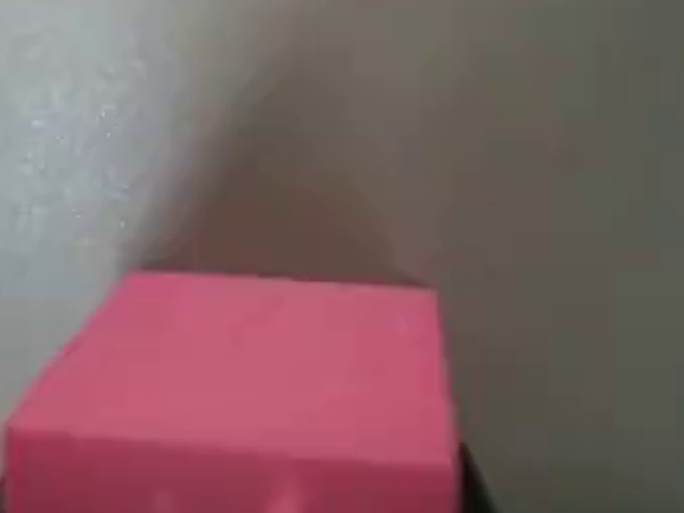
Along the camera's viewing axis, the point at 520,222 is 6 inches out.
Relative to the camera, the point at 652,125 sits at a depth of 6 inches.
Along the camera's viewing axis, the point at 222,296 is 6 inches out.
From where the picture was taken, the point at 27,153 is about 6 inches away.
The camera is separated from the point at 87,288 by 6 inches.
